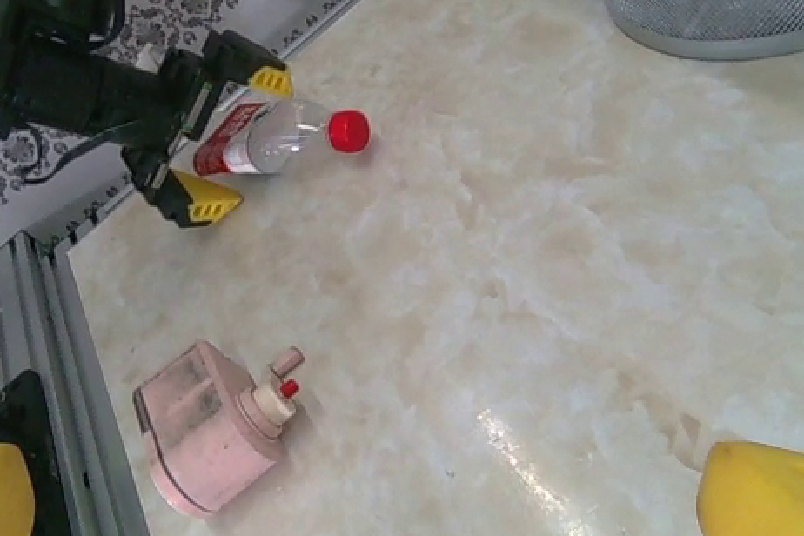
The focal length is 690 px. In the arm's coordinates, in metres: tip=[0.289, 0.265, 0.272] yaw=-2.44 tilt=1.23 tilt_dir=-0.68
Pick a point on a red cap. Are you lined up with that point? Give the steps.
Red cap: pixel (348, 129)
Going straight down, the gripper lands: below the image
Offset right in the image ≈ -0.119 m
Offset up in the image ≈ 0.356 m
Image right, in the arm's axes = (cos(yaw), sin(yaw)) = (cos(-2.44), sin(-2.44)) = (-0.764, -0.645)
Image up, in the arm's axes = (-sin(yaw), cos(yaw)) = (0.645, -0.764)
Move = offset right · image right + offset up · image up = -0.119 · (-0.764, -0.645) + 0.356 · (0.645, -0.764) = (0.321, -0.195) m
Goal = tip + move = (0.289, 0.265) + (0.321, -0.195) = (0.610, 0.070) m
Length of the move = √(0.321² + (-0.195)²) = 0.376 m
Lined up (within 0.02 m)? 0.376 ≥ 0.02, so no
